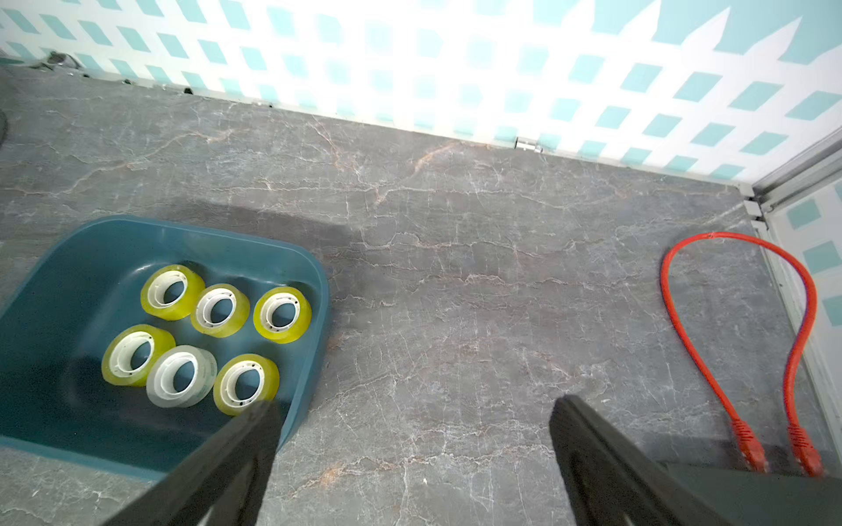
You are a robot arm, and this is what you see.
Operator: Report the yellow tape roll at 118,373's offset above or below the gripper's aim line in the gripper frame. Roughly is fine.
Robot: Down by 0.11m
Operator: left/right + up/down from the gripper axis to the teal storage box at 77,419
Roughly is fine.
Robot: Left by 0.29m, then down by 0.14m
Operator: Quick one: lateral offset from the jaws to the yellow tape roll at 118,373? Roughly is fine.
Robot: Left by 0.26m
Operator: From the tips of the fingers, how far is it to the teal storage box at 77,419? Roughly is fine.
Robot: 0.34m
